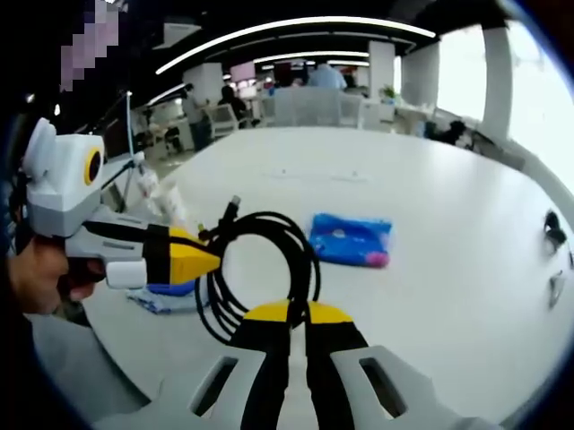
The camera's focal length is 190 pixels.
### What margin of depth does the spot at <313, 137> have over the crinkled blue plastic packet at <352, 241>? Spell it out.
Twenty inches

### Estimate how far from the lens the spot at <176, 271> is. Spell it out.
Four inches

### Less than 56 inches from the camera: is that where the spot at <270, 156> is? Answer yes or no.
Yes

### The spot at <313, 137> from the crinkled blue plastic packet at <352, 241>, distance? Spell it out.
Twenty-five inches

### Of the spot at <237, 116> and the spot at <421, 319>, is the latter farther from the camera? Answer yes or no.
No

### depth from camera for the spot at <173, 251>
Spell it out.
Five inches

